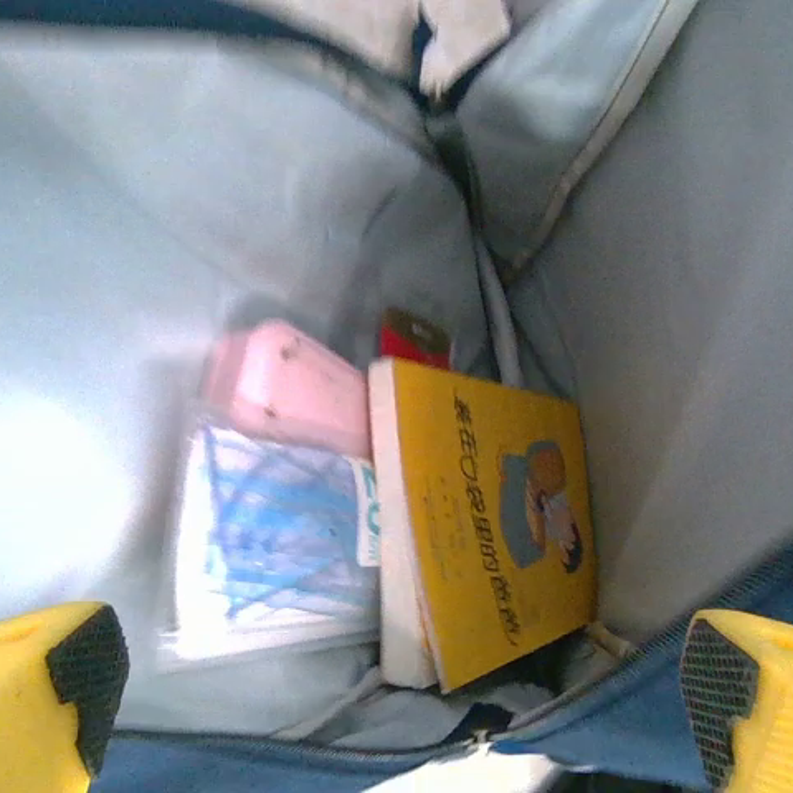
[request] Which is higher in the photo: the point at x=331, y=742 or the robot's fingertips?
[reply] The robot's fingertips.
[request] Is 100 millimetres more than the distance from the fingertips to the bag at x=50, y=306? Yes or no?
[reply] No.
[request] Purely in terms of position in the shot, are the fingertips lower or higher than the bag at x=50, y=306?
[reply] Lower.
